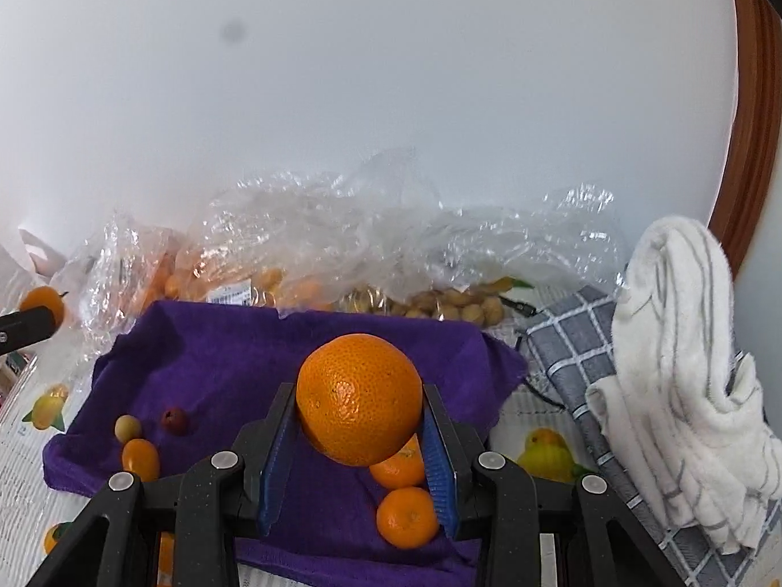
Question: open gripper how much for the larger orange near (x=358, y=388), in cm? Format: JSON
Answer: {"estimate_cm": 3.8}

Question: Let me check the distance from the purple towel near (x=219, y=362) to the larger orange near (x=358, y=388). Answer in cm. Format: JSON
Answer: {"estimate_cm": 25.2}

